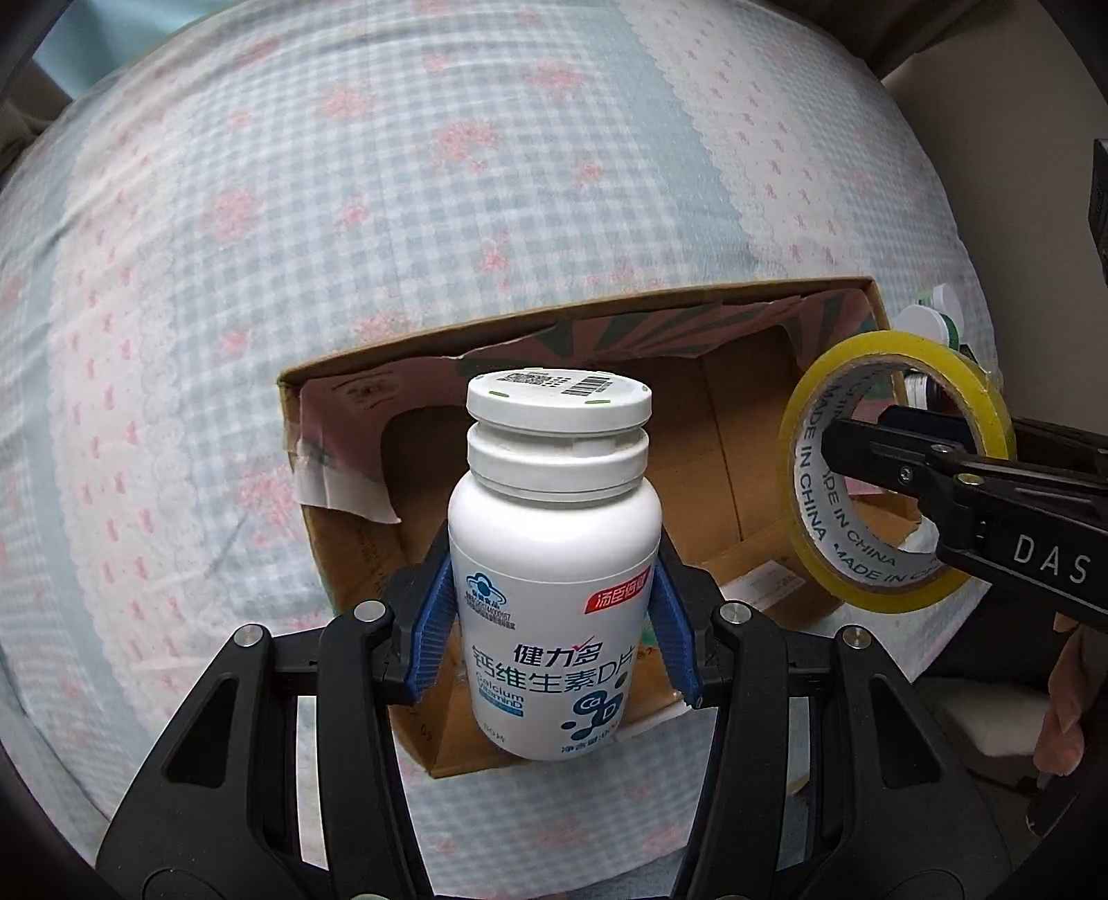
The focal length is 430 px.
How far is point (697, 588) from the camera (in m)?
0.093
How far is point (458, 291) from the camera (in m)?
0.220
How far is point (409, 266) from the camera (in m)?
0.208
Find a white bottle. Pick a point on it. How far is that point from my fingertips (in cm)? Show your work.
Where the fingertips would meet: at (549, 568), depth ≈ 13.1 cm
White bottle: at (555, 514), depth ≈ 8.9 cm
Ahead = object depth − fingertip depth = 8.9 − 13.1 = -4.2 cm
Right of the fingertips ≈ 0.1 cm
Down from the fingertips ≈ -2.3 cm
Total distance = √(ahead² + right² + down²) = √((-4.2)² + 0.1² + (-2.3)²) = 4.8 cm
